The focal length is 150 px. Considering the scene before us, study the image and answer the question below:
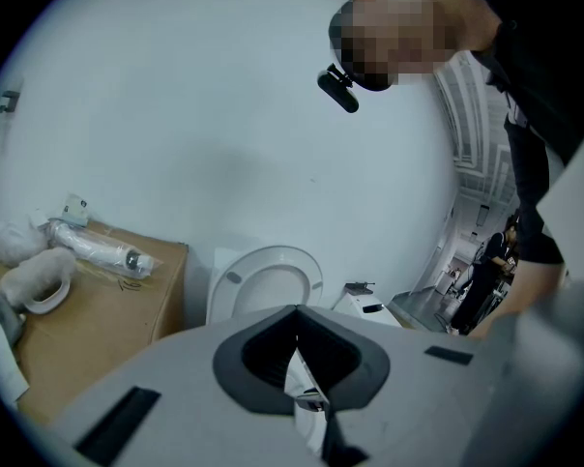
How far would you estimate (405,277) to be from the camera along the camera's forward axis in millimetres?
1560

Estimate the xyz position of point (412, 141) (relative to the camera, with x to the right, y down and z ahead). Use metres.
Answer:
(0.855, -0.656, 0.763)

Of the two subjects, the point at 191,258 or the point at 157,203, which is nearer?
the point at 157,203

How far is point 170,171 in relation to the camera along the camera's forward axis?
0.360 meters

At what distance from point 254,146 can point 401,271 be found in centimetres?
180.4

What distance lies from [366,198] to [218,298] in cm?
81.0

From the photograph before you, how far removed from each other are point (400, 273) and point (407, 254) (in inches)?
9.53

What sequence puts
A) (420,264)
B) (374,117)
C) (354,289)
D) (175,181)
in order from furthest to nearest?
(420,264) → (354,289) → (374,117) → (175,181)

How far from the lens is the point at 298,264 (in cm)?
39.7

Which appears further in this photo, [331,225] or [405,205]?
[405,205]

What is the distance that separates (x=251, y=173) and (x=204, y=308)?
633 millimetres

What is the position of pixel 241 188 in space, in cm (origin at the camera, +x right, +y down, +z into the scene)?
(-17.5, -15.8, 47.7)

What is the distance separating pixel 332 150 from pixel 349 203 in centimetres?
27.3

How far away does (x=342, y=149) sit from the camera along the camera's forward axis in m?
0.579

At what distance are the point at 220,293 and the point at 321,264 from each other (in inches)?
22.30

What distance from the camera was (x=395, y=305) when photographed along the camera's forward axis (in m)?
1.579

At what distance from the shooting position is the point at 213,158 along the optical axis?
15.91 inches

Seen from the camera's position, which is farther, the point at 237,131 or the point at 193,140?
the point at 237,131

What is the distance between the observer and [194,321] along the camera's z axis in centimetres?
57.6

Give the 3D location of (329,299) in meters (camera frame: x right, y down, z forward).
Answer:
(0.255, 0.451, 0.932)

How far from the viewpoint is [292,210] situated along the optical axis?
58.9 cm

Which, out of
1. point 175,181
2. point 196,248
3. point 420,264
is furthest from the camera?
point 420,264

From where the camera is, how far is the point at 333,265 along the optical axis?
0.818 metres
